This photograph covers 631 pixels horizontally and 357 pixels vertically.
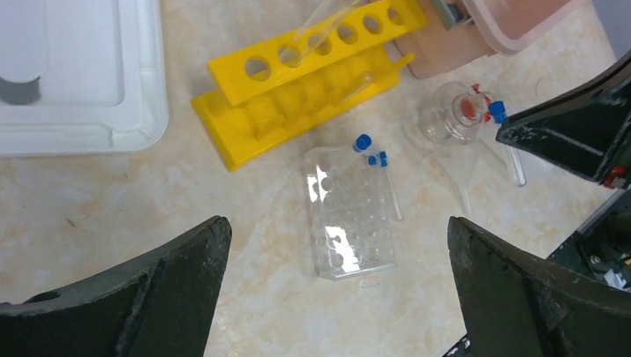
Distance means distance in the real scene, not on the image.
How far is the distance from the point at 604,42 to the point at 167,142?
78.6 cm

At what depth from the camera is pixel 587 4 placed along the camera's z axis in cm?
67.7

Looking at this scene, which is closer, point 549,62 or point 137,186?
point 137,186

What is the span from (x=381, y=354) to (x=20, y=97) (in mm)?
414

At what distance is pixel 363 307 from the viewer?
0.412m

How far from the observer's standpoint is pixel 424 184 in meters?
0.469

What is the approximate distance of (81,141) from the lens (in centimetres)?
32.5

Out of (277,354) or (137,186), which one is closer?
(137,186)

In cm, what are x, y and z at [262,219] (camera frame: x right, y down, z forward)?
(-5.2, 4.0, 38.4)

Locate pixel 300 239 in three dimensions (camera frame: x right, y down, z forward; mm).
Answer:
(-15, 63, 396)

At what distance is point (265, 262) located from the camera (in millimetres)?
379

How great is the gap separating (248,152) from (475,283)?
0.943ft

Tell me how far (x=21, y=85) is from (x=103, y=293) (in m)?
0.327

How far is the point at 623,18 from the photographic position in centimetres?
69.0

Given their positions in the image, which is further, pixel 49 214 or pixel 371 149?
pixel 371 149

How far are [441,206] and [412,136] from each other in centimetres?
9.7

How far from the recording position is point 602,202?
0.607 metres

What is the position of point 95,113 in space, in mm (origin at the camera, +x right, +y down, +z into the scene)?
(-186, -56, 333)

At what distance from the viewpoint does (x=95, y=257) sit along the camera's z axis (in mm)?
326

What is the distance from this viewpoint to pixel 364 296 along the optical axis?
414mm

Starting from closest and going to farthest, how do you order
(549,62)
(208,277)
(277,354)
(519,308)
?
(519,308) < (208,277) < (277,354) < (549,62)

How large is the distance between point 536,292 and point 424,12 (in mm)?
368

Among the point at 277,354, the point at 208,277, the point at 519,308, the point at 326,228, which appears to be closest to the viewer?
the point at 519,308
